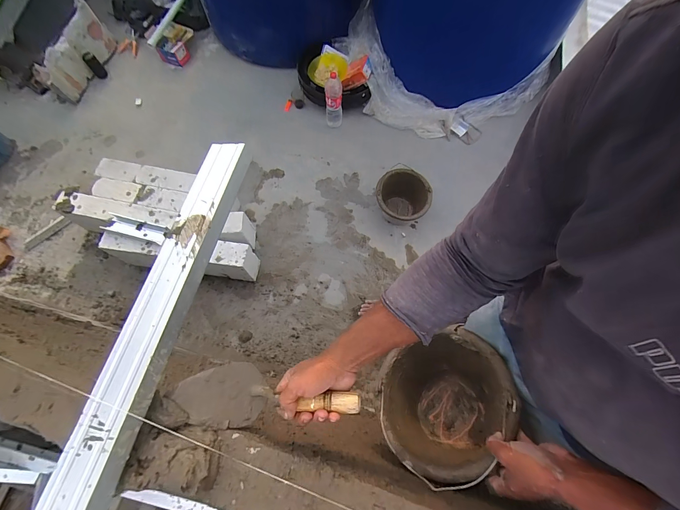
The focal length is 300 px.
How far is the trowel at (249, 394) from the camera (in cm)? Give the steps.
Edge pixels: (170, 397), (359, 397)
True size ≈ 29.3 cm
Size in the image = 359 - 170 = 189 px
Distance = focal length × true size / size in the image = 300 × 29.3 / 189 = 46.5 cm
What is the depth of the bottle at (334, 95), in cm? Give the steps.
Edge pixels: (333, 70), (333, 128)
True size ≈ 28.9 cm
Size in the image = 128 - 70 = 58 px
Distance = focal length × true size / size in the image = 300 × 28.9 / 58 = 149.5 cm
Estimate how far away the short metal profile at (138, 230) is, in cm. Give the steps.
Edge pixels: (99, 226), (163, 242)
True size ≈ 26.8 cm
Size in the image = √((163 - 99)² + (242 - 226)²) = 66 px
Distance = focal length × true size / size in the image = 300 × 26.8 / 66 = 121.8 cm
